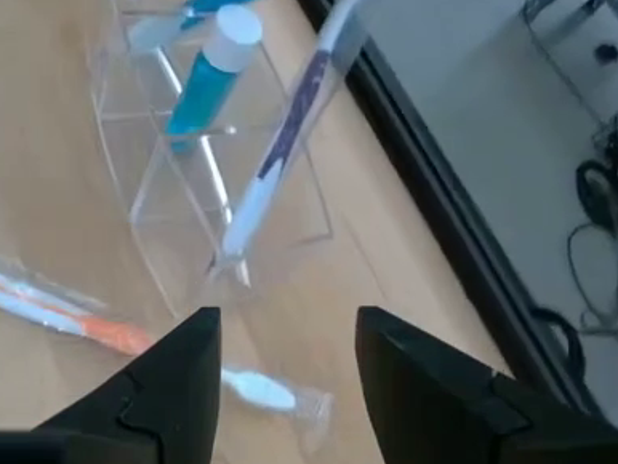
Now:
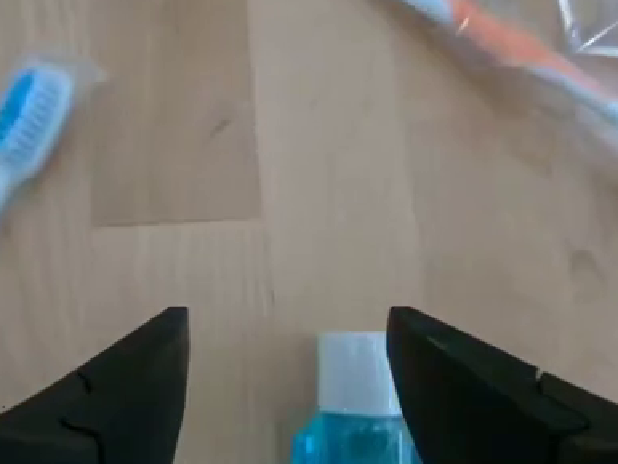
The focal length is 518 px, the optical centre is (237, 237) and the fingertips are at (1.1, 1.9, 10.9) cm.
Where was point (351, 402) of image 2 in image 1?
out of view
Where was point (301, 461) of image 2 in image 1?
out of view
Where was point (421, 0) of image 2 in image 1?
[66, 327]
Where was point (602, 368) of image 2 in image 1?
out of view
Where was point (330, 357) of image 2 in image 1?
out of view
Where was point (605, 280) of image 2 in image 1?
out of view
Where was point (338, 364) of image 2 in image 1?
out of view
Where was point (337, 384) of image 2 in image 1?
out of view
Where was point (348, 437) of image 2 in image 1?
out of view
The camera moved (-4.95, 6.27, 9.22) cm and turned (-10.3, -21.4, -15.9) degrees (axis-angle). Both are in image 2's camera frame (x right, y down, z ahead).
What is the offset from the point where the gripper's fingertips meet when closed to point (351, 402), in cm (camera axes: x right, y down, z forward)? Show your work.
Same point in image 1: out of view, so can't triangulate
Estimated depth ≈ 12.6 cm
Right of the camera = (x - centre x) × depth / focal length = (351 - 237) × 12.6 / 518 = 2.8 cm
Down from the camera = (y - centre y) × depth / focal length = (402 - 237) × 12.6 / 518 = 4.0 cm
From the fingertips = (right, down, depth) - fingertips = (2.8, 4.0, 12.6) - (1.1, 1.9, 10.9) = (1.7, 2.1, 1.7) cm
Would closing now pinch that exact spot? no
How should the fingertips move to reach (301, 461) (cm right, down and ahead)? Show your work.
Same point in image 1: out of view, so can't triangulate
Estimated depth ≈ 12.8 cm
Right of the camera = (x - centre x) × depth / focal length = (301 - 237) × 12.8 / 518 = 1.6 cm
Down from the camera = (y - centre y) × depth / focal length = (461 - 237) × 12.8 / 518 = 5.5 cm
From the fingertips = (right, down, depth) - fingertips = (1.6, 5.5, 12.8) - (1.1, 1.9, 10.9) = (0.5, 3.6, 1.9) cm
Would closing now pinch that exact spot? no
